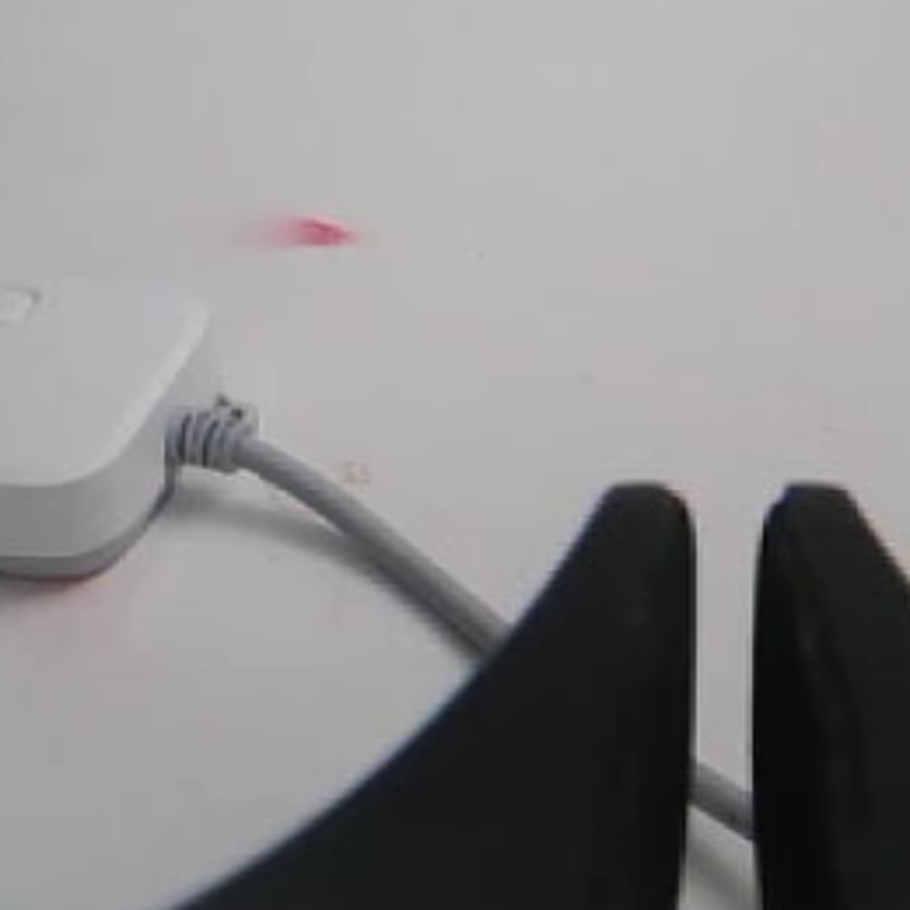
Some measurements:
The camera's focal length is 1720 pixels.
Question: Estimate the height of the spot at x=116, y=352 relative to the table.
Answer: Roughly 3.0 centimetres.

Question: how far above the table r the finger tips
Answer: Roughly 17.8 centimetres.

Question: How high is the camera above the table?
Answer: Roughly 27.2 centimetres.

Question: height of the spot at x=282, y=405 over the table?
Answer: Roughly 0.0 centimetres.

